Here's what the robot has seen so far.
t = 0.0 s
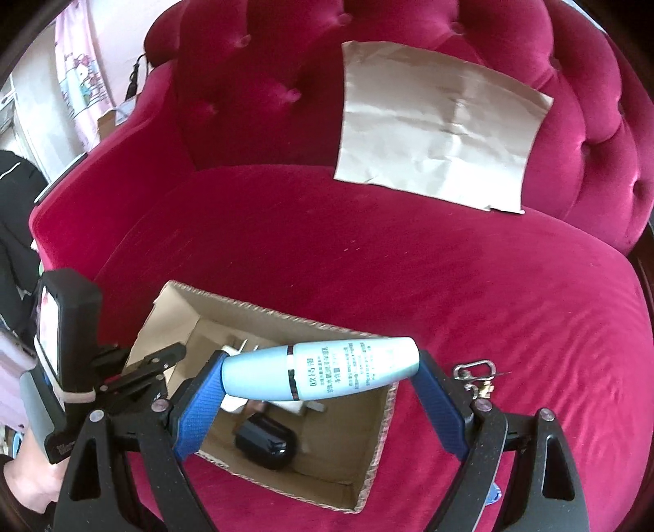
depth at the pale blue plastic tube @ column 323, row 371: 9.5 centimeters
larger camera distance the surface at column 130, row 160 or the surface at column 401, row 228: the surface at column 130, row 160
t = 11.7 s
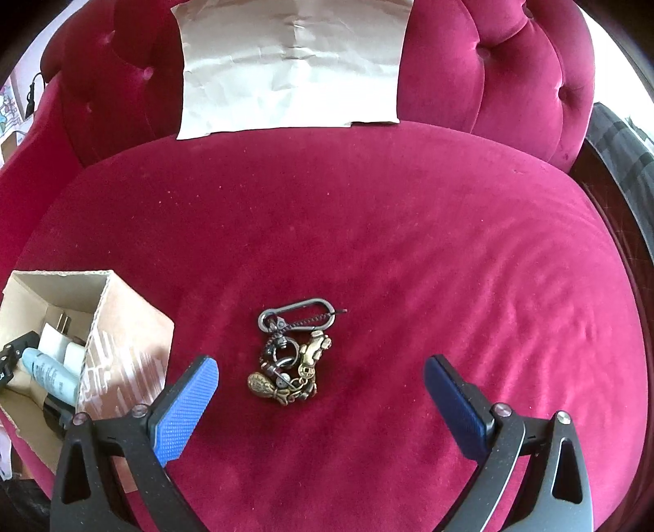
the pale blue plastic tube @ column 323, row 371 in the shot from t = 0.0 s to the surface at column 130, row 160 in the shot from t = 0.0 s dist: 52.7 centimeters
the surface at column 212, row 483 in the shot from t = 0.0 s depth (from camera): 15.1 centimeters
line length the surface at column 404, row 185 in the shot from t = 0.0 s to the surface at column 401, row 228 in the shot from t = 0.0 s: 8.8 centimeters
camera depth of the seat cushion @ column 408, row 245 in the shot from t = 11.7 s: 16.5 centimeters
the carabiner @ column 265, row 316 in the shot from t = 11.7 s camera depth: 14.5 centimeters
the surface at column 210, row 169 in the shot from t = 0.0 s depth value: 44.0 centimeters
